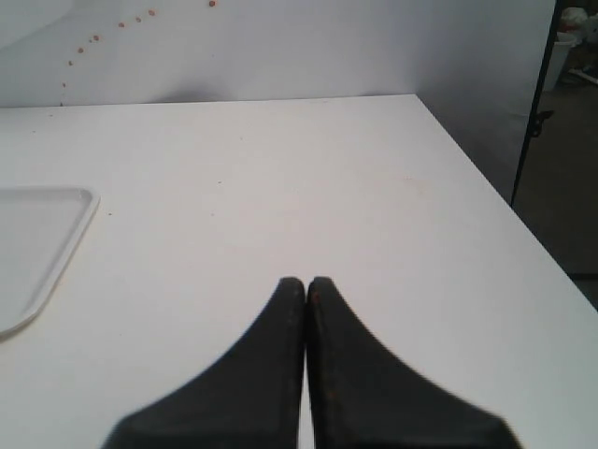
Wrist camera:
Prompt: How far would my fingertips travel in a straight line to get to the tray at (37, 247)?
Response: 374 millimetres.

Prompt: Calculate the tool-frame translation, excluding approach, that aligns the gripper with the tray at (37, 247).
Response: Left by 230 millimetres / down by 104 millimetres.

